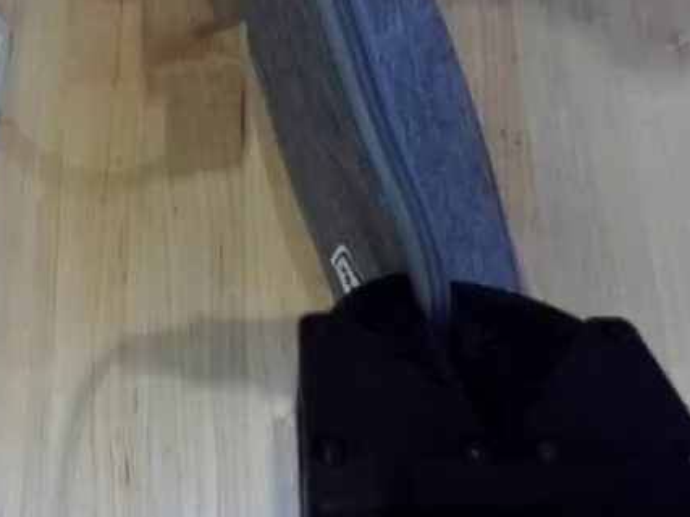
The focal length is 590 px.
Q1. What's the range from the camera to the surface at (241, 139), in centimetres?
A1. 28.8cm from the camera.

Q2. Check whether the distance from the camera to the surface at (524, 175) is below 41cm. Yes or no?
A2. Yes.

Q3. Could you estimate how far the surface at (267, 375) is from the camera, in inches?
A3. The depth is 10.4in.

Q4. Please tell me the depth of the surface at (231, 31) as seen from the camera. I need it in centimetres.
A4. 30.1cm.

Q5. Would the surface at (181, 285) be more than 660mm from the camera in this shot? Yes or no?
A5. No.

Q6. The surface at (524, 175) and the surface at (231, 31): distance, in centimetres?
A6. Approximately 16.3cm.

